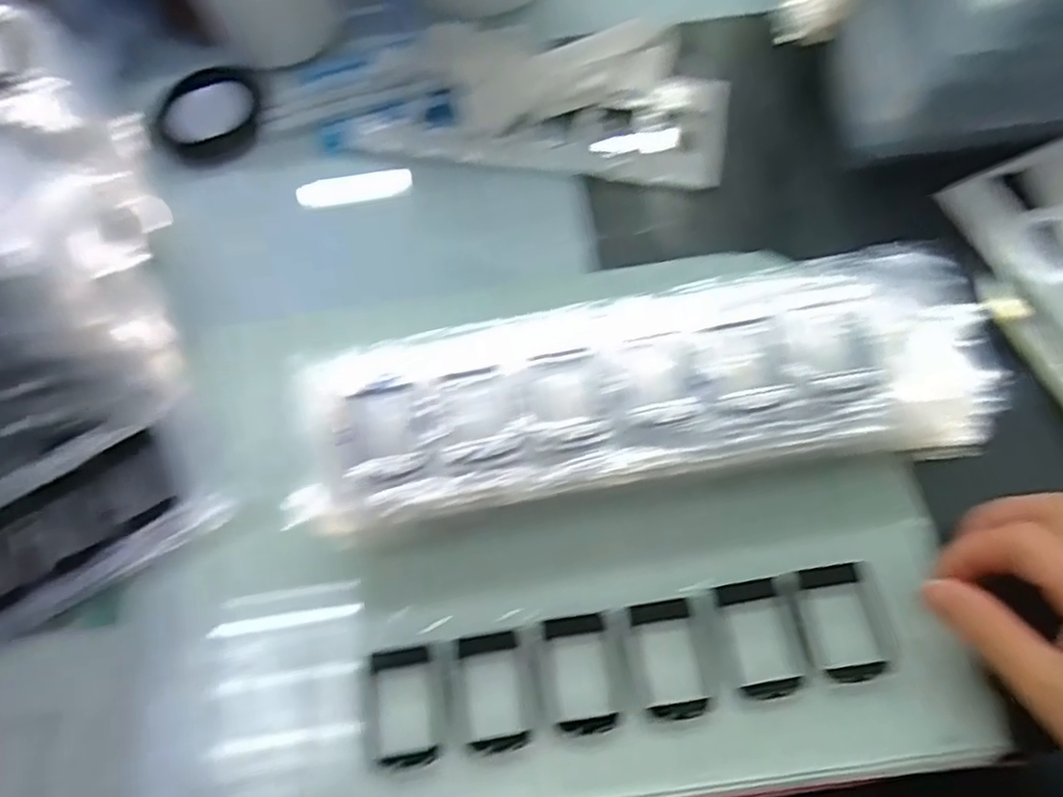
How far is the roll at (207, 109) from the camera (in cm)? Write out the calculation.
Edge pixels: (154, 116), (261, 116)
Physical size ≈ 7.3 cm
Size in pixels = 261 - 154 = 107 px
Focal length ≈ 710 px
Depth = focal length × physical size / size in pixels = 710 × 7.3 / 107 = 48.4 cm
